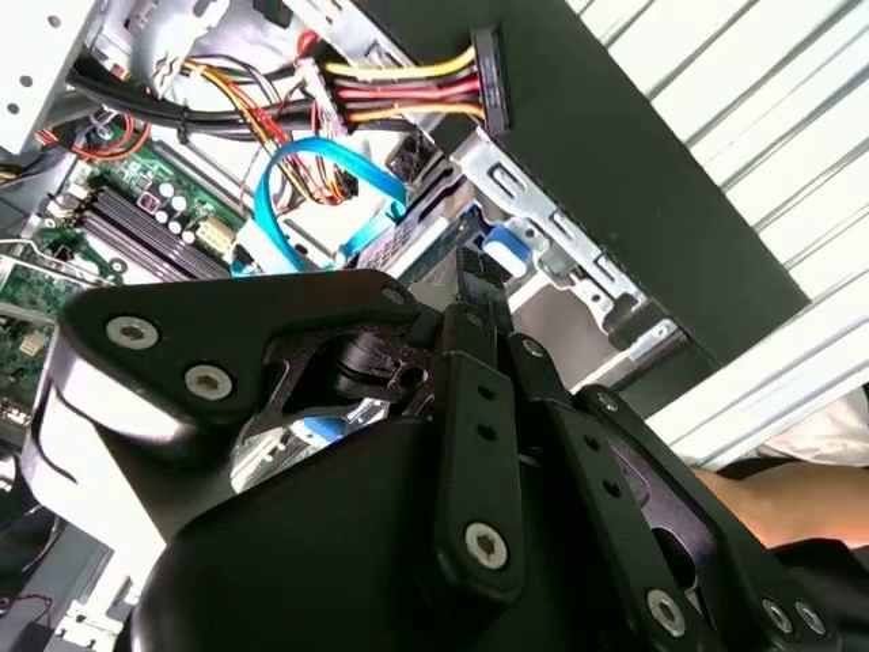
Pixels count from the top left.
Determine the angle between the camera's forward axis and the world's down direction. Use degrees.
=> 30
